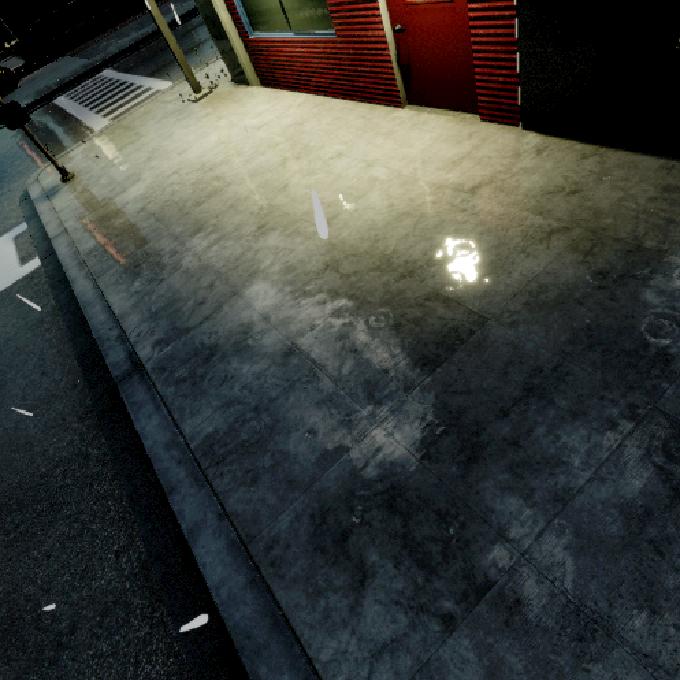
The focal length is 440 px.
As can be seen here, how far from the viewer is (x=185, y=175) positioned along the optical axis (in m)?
7.79

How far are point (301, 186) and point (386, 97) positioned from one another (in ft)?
7.52

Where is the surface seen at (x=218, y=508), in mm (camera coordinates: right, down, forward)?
(-901, 1250, 3258)

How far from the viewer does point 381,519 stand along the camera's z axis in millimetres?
2824

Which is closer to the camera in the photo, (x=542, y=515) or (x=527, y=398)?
(x=542, y=515)

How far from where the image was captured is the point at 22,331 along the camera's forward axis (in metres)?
6.71

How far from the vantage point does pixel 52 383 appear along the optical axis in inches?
219

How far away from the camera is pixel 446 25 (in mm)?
5354

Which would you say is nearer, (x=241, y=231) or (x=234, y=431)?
(x=234, y=431)

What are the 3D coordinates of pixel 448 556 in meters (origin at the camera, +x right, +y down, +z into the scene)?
(0.64, 1.27, 2.56)

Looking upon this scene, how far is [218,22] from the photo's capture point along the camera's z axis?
29.9 feet

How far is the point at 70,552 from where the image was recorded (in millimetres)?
3822

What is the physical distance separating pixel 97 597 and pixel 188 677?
3.62 ft

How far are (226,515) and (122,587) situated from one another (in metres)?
1.11

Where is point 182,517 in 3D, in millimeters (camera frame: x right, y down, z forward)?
(-1183, 1341, 3309)

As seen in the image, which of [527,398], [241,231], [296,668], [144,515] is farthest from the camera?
[241,231]

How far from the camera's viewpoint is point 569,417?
2822 millimetres

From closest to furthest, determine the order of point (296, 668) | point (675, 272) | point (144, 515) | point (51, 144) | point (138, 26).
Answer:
point (296, 668), point (675, 272), point (144, 515), point (51, 144), point (138, 26)

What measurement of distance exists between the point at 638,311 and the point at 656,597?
1.88 m

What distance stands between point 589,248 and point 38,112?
23.2 m

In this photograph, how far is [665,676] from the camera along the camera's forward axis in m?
1.95

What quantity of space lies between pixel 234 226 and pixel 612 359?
15.6ft

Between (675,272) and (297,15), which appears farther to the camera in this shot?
(297,15)
